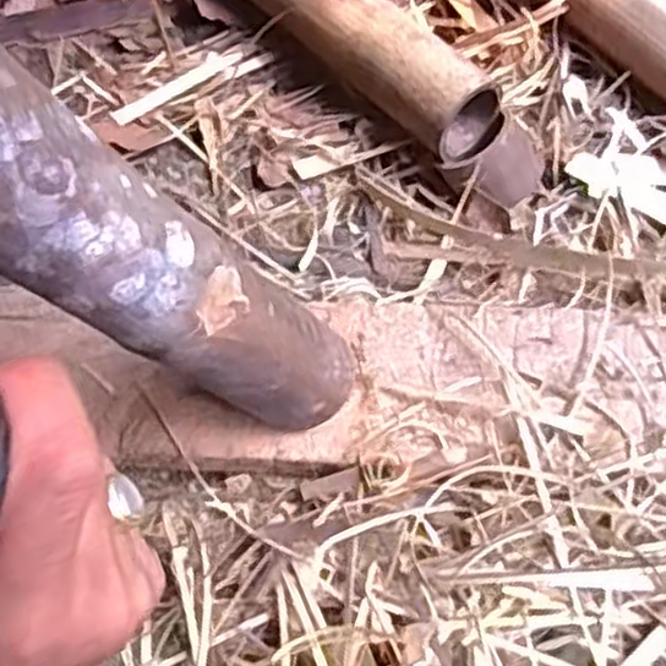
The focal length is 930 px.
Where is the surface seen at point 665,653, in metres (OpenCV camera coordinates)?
(0.202, 0.193, 0.576)

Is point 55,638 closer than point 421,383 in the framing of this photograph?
Yes

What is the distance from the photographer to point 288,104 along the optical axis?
0.792 metres

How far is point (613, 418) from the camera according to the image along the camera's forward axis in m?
0.622

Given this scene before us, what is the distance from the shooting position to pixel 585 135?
77.3 cm

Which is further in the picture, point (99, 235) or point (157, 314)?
point (157, 314)

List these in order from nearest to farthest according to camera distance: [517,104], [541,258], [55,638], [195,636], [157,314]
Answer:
[55,638]
[157,314]
[195,636]
[541,258]
[517,104]

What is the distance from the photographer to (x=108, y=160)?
396 millimetres

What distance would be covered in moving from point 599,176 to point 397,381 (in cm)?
25.3

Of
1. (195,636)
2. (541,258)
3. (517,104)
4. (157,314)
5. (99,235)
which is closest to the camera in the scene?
(99,235)

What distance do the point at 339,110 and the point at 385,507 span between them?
0.348 meters

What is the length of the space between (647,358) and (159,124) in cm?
44.1

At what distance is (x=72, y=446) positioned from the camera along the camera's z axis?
21.0 cm

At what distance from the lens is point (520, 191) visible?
73.1cm

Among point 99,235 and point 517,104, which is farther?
point 517,104

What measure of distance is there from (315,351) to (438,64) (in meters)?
0.261

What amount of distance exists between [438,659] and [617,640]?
0.109 metres

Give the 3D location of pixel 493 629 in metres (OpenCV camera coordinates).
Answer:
(0.099, 0.181, 0.580)

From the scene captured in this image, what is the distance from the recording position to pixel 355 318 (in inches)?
26.29

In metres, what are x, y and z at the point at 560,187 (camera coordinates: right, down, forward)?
(0.186, -0.120, 0.750)

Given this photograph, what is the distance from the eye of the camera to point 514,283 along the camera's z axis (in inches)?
28.47

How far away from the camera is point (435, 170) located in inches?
29.43

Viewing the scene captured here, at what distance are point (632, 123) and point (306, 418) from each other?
0.378m
